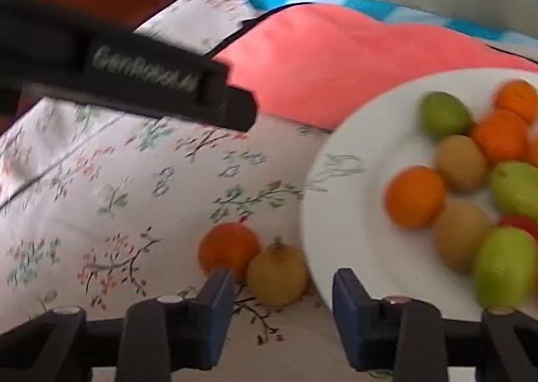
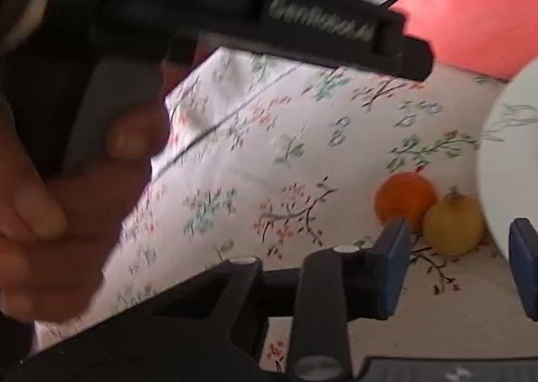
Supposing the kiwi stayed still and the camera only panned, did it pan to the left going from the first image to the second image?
yes
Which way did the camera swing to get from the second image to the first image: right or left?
right
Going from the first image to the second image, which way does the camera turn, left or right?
left
